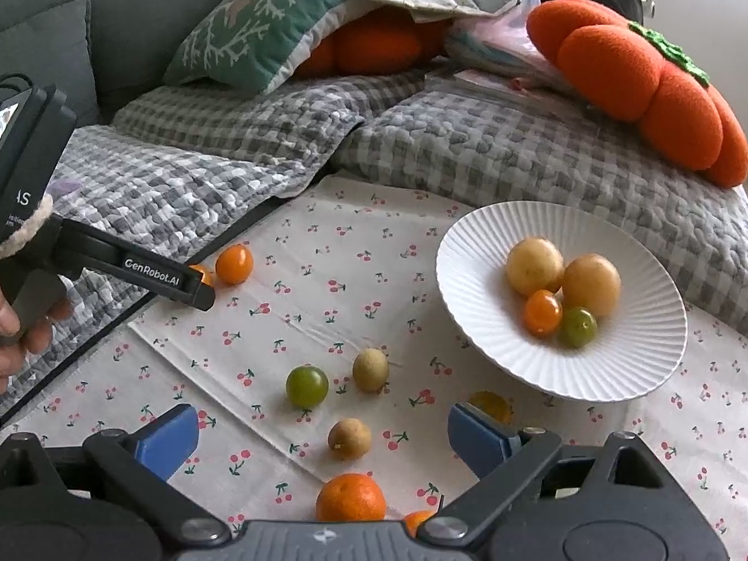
How wide should I open the fingers to get around the green tomato near <306, 381>? Use inches. Leave out the unit.
1.1
Which is at less depth: the cherry-print cloth or the green tomato near <306, 381>?
green tomato
